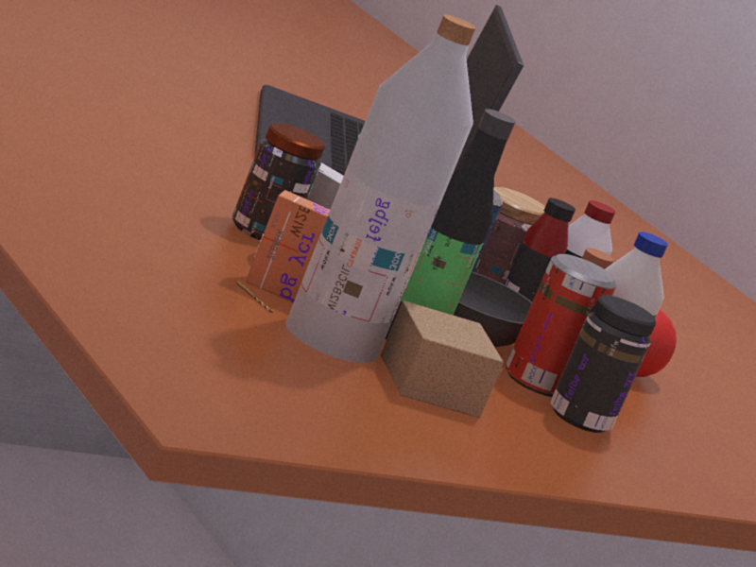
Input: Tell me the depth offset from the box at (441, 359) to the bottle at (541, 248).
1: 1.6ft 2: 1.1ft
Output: 2
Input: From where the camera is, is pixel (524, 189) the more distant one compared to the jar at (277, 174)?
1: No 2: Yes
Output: 2
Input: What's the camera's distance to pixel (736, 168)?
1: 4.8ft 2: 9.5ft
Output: 2
